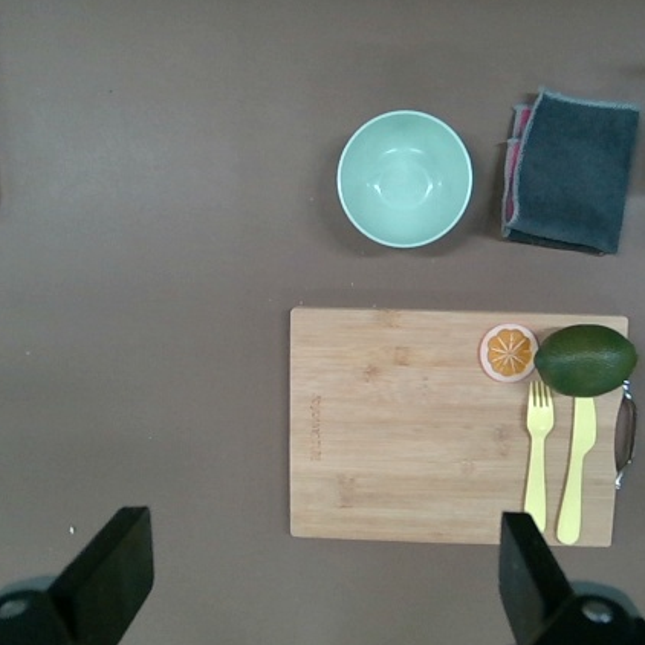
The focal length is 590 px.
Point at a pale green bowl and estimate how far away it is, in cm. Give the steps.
Position in the image: (405, 165)
Edges: (405, 110), (405, 246)
Apparent size = 246 - 110 = 136 px
Real size ≈ 12.1 cm
Depth = focal length * real size / apparent size = 590 * 12.1 / 136 = 52.5 cm
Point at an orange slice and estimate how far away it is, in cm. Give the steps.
Position in the image: (508, 349)
Edges: (508, 324), (508, 381)
Apparent size = 381 - 324 = 57 px
Real size ≈ 5.6 cm
Depth = focal length * real size / apparent size = 590 * 5.6 / 57 = 58.0 cm
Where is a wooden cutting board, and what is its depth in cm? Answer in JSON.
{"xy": [408, 445], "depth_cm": 59.5}
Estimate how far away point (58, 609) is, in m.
0.112
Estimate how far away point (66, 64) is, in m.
0.580
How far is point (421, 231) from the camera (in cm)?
55.3
